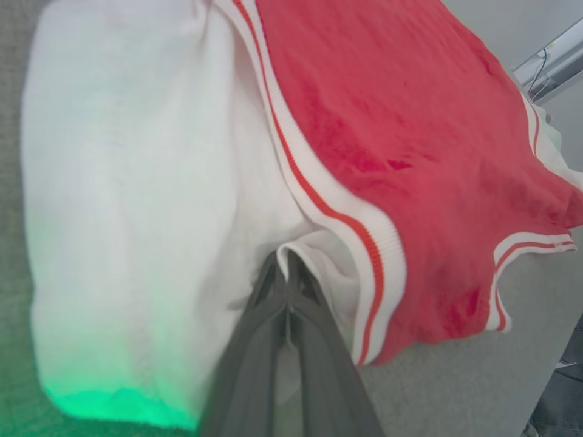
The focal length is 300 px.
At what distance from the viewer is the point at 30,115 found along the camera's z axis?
7.0 centimetres

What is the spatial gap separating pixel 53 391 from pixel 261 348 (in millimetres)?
42

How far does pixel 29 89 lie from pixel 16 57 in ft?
0.042

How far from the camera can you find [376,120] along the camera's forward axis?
144mm

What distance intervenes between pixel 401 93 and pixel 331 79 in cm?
5.3

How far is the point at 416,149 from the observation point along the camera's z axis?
0.492ft

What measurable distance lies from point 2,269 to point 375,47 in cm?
18.9

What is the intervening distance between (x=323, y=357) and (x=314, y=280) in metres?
0.024

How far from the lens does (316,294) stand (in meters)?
0.081

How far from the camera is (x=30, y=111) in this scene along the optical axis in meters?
0.070

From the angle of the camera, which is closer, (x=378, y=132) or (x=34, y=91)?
(x=34, y=91)

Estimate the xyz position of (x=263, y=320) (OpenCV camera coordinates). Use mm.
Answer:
(-7, 24, 71)

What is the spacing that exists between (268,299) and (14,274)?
0.058 meters

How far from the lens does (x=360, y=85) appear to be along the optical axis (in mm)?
149

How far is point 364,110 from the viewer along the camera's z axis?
0.463 ft

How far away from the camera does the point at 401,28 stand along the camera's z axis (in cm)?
19.6

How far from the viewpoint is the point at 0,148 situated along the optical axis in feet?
0.223

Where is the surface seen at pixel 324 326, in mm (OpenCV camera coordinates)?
(8, 25, 70)

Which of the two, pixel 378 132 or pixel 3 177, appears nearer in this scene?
pixel 3 177

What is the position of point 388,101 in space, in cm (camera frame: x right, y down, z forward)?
(5.1, -6.2, 15.6)
